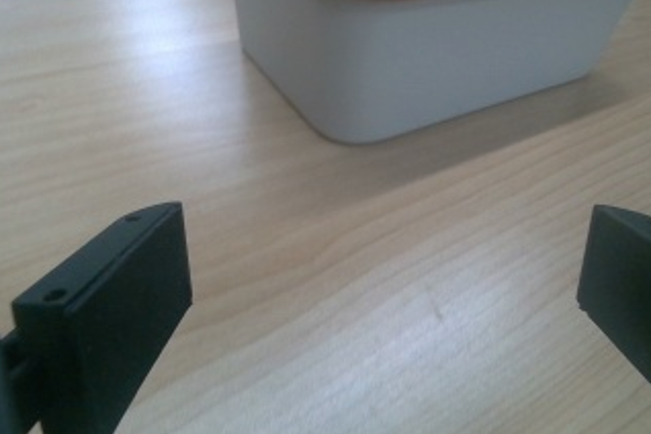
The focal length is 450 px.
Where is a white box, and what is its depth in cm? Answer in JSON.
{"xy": [424, 50], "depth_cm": 22.2}
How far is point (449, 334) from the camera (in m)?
0.171
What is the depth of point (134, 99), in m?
0.270
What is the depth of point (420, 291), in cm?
18.4
